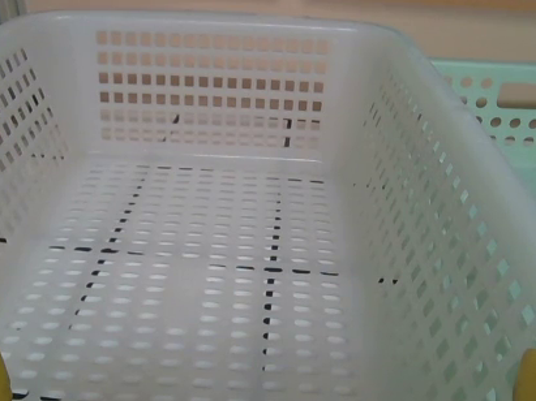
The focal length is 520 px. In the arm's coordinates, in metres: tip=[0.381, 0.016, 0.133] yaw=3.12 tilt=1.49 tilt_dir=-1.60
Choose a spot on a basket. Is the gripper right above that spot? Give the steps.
Basket: at (254, 266)
Where the gripper would land: below the picture
Offset right in the picture ~ 0.002 m
Offset up in the picture ~ 0.166 m
Picture right, in the arm's axes = (cos(yaw), sin(yaw)) = (cos(3.12), sin(3.12)) = (-1.000, 0.022)
Picture up, in the arm's axes = (-sin(yaw), cos(yaw)) = (-0.022, -1.000)
Move = offset right * picture right + offset up * picture up = 0.002 * (-1.000, 0.022) + 0.166 * (-0.022, -1.000) = (-0.006, -0.166) m
Goal = tip + move = (0.381, 0.016) + (-0.006, -0.166) = (0.375, -0.150) m
Distance to move = sqrt((-0.006)**2 + (-0.166)**2) = 0.166 m
Lined up (within 0.02 m)? 0.166 >= 0.02, so no
